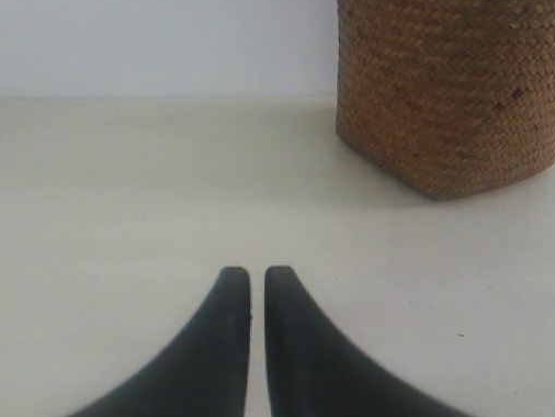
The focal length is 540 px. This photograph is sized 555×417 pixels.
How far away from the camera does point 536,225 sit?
47.2 centimetres

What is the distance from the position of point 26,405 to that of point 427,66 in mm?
374

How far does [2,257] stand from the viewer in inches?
16.67

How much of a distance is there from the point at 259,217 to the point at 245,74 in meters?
0.264

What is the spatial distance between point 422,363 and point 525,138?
0.239 metres

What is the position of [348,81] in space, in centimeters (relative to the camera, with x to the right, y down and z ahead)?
(6.9, -12.4, 52.6)

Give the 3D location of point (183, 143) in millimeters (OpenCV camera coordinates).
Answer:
(-102, -71, 582)

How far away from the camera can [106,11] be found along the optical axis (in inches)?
24.06

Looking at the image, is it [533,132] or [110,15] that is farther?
[110,15]

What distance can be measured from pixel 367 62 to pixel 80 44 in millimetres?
354

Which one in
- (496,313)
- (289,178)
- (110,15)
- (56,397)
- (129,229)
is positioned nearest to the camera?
(56,397)

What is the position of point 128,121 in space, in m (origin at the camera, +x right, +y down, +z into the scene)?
(-0.173, -0.102, 0.621)

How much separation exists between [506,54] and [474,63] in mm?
23

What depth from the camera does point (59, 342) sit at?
0.357 metres

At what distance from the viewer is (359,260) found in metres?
0.431

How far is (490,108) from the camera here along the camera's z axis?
44.5 centimetres

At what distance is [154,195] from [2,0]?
1.026 feet

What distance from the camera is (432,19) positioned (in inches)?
16.35

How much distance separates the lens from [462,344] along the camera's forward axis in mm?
365

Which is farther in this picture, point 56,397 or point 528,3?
point 528,3

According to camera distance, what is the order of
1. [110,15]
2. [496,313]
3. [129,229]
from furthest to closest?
[110,15] → [129,229] → [496,313]

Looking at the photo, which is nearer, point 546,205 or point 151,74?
point 546,205

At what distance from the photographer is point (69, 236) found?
44.6 centimetres
